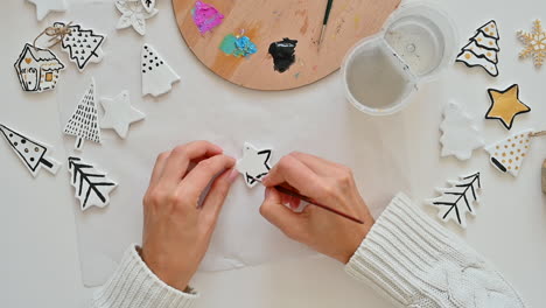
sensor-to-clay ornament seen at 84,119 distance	96.3 cm.
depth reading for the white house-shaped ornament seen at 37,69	96.2 cm.
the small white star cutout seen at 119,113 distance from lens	96.2 cm.
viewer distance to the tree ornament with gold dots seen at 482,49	96.3 cm.
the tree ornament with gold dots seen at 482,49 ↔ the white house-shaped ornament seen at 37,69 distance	55.9 cm.
